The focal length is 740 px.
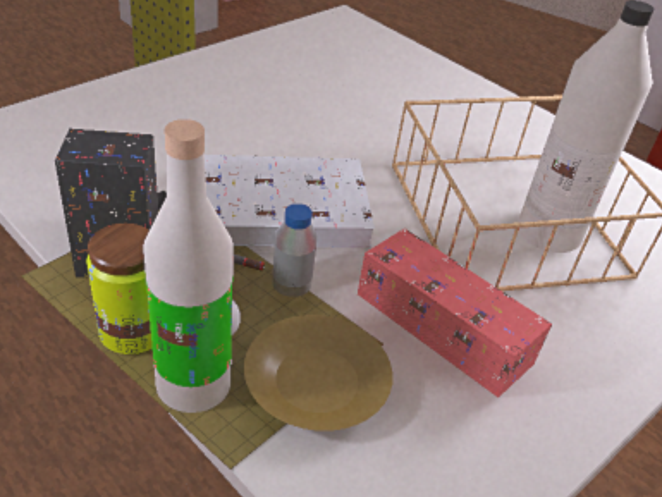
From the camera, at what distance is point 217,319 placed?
0.65 metres

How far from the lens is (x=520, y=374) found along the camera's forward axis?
797 millimetres

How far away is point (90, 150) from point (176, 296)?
0.765ft

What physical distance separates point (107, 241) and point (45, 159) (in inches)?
14.87

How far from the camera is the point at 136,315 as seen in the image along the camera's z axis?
2.390 ft

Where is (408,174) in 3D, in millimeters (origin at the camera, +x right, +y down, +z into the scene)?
(110, -106, 1082)

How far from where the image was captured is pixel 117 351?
2.495ft

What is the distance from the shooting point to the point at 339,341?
2.632ft

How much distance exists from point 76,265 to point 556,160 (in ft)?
1.91

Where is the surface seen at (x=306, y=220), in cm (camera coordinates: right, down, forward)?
(-2.8, -2.9, 80.3)

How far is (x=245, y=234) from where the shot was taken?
91.1cm

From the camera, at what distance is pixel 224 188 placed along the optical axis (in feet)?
3.13

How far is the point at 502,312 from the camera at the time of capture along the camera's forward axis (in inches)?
30.93

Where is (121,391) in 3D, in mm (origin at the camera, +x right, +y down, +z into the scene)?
(-465, 315, 1597)

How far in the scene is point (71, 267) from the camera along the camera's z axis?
859 mm
